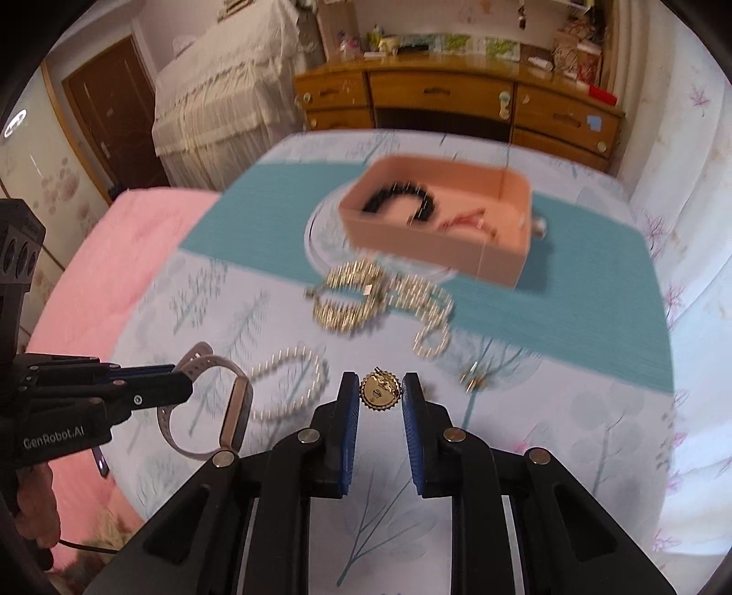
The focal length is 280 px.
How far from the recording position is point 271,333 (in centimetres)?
24.6

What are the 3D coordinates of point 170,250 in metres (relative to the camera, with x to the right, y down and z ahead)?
(-0.563, -0.175, 0.594)

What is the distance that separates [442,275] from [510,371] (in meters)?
0.106

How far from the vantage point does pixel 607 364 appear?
18.0 cm

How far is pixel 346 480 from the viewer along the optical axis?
0.066m

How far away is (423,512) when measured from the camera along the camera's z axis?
15.3cm

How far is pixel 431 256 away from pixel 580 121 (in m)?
0.804

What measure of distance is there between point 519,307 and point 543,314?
23 mm

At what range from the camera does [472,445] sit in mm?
73

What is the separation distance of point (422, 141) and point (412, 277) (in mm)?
306

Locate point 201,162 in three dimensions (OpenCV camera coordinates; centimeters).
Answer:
(-110.8, -95.4, 131.3)

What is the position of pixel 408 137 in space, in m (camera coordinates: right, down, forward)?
(0.053, -0.312, 0.420)

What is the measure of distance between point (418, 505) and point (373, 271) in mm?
198

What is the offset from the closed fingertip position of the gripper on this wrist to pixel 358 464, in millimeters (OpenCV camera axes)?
(-15, 69, 48)

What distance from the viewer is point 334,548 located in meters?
0.145

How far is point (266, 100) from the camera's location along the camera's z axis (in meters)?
0.869

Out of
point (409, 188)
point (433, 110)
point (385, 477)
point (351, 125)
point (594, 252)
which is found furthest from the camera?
point (351, 125)

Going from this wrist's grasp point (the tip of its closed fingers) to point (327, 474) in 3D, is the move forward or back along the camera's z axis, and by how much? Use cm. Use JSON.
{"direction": "back", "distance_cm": 6.3}

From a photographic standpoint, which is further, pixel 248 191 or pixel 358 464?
pixel 248 191

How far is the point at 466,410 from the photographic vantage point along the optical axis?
18.7cm

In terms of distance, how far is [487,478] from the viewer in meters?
0.060

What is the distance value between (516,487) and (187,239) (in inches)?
19.27

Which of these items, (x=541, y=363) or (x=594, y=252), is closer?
(x=541, y=363)

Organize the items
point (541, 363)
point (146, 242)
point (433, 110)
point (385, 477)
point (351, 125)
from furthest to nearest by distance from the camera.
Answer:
1. point (351, 125)
2. point (433, 110)
3. point (146, 242)
4. point (541, 363)
5. point (385, 477)

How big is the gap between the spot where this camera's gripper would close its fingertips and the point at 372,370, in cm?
8.6

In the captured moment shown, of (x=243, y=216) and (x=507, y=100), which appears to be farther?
(x=507, y=100)

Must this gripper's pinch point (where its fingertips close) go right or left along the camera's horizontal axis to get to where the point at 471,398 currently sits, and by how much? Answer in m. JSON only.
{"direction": "right", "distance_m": 0.067}
